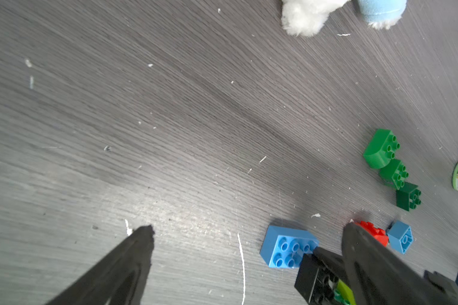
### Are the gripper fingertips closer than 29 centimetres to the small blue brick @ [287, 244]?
Yes

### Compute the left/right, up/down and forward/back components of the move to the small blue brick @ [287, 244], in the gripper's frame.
Right: 4.3 centimetres, down: 10.9 centimetres, forward: 7.1 centimetres

